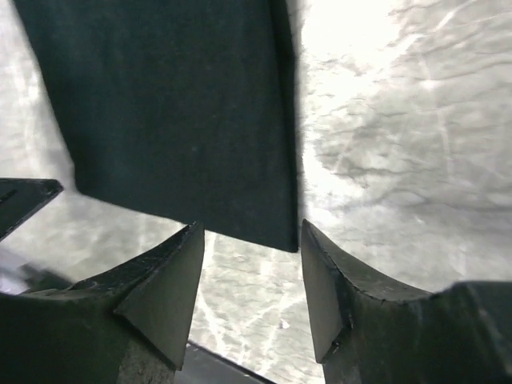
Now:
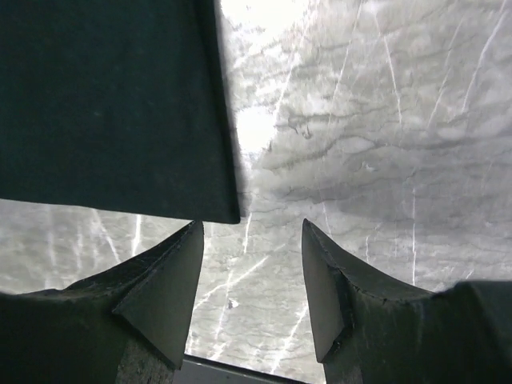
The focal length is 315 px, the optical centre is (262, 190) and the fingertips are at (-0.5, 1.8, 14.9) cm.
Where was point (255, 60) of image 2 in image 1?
[324, 119]
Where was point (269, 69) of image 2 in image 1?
[335, 127]
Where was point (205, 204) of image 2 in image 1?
[268, 231]
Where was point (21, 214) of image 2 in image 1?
[124, 219]
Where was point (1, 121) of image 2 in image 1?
[123, 147]
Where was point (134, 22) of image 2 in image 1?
[232, 84]
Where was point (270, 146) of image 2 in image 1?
[330, 191]
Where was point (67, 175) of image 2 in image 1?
[163, 193]
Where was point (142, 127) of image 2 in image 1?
[226, 163]
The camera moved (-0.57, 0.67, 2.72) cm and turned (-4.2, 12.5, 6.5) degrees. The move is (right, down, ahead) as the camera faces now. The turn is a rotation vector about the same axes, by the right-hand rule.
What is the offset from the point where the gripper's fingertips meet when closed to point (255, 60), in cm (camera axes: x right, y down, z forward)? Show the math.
Match in image 1: (324, 119)
Lens distortion: small
Corrected for the turn = (324, 119) rotated by (4.2, -12.5, -6.5) degrees = (245, 93)
Disparity in y = 93 - 60 = 33 px
Pixels from centre = 93 - 190 = -97 px
Depth = (focal length · move down - pixels from centre · move ahead) / disparity = (315 · 0.67 - (-97) · 2.72) / 33 = (211.05 - (-263.84)) / 33 = 474.89 / 33 = 14.4 cm
Right of the camera = (x - centre x) · depth / focal length = (255 - 262) · 14.4 / 315 = -0.3 cm
Down from the camera = (y - centre y) · depth / focal length = (60 - 190) · 14.4 / 315 = -5.9 cm
From the fingertips = (right, down, depth) - fingertips = (-0.3, -5.9, 14.4) - (-0.5, 1.8, 14.9) = (0.2, -7.7, -0.5) cm
Between the fingers? no
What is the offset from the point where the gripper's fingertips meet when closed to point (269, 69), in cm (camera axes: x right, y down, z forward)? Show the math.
Match in image 1: (335, 127)
Lens distortion: small
Corrected for the turn = (335, 127) rotated by (4.2, -12.5, -6.5) degrees = (257, 100)
Disparity in y = 100 - 69 = 31 px
Pixels from centre = 100 - 190 = -90 px
Depth = (focal length · move down - pixels from centre · move ahead) / disparity = (315 · 0.67 - (-90) · 2.72) / 31 = (211.05 - (-244.8)) / 31 = 455.85 / 31 = 14.7 cm
Right of the camera = (x - centre x) · depth / focal length = (269 - 262) · 14.7 / 315 = 0.3 cm
Down from the camera = (y - centre y) · depth / focal length = (69 - 190) · 14.7 / 315 = -5.6 cm
From the fingertips = (right, down, depth) - fingertips = (0.3, -5.6, 14.7) - (-0.5, 1.8, 14.9) = (0.8, -7.4, -0.2) cm
Between the fingers? no
